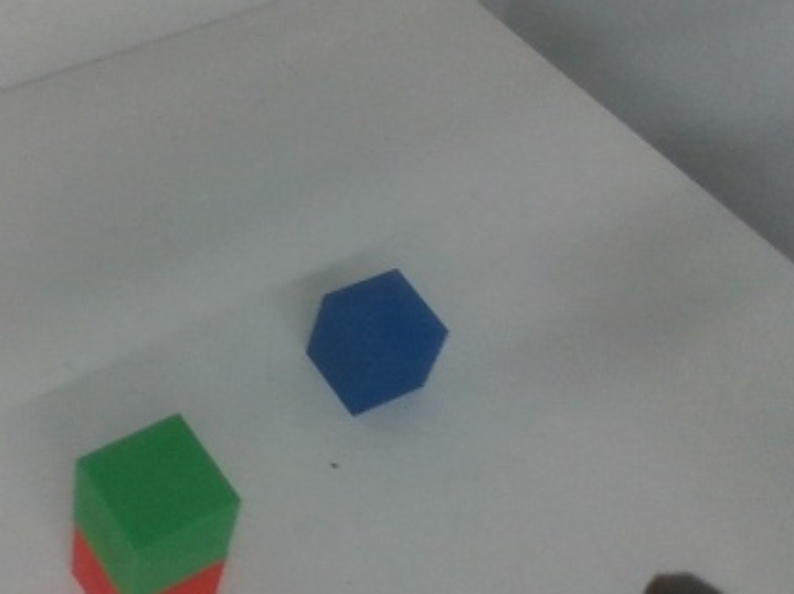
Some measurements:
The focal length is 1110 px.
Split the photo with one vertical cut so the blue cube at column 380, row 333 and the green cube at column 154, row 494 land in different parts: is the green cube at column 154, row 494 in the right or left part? Left
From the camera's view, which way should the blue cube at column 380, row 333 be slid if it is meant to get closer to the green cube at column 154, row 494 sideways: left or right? Left
